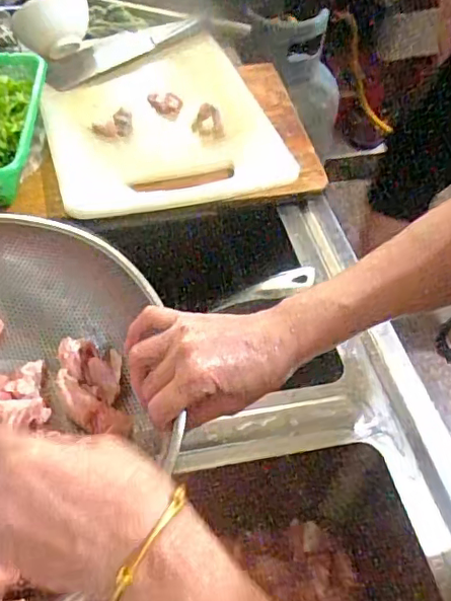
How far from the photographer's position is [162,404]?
1.357 ft

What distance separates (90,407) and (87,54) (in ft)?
2.188

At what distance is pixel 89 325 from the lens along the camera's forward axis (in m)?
0.544

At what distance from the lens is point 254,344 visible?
0.415 metres

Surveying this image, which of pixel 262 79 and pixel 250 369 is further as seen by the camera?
pixel 262 79

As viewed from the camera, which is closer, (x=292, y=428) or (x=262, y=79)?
(x=292, y=428)

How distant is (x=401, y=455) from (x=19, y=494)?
0.371 meters

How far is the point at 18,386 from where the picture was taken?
504mm

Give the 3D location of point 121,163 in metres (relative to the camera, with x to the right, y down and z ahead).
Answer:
(-0.134, -0.175, 0.711)

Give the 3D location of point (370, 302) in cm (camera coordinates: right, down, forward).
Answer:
(10.5, 0.1, 42.8)

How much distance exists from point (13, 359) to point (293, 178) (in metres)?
0.399

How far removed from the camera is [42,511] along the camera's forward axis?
0.846ft

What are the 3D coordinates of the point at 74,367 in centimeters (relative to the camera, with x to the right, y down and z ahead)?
(-13.9, 6.1, 51.0)

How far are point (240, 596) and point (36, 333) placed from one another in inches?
14.14

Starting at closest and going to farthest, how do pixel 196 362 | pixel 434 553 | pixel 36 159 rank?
pixel 196 362, pixel 434 553, pixel 36 159

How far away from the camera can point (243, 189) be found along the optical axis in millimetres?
700

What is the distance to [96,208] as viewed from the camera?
65.5cm

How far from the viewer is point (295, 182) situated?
71.2 cm

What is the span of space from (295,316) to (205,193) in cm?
30.5

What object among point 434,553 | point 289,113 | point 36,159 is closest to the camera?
point 434,553

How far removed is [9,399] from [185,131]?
0.446 meters

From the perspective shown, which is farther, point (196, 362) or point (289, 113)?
point (289, 113)

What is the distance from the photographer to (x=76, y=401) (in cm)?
48.6
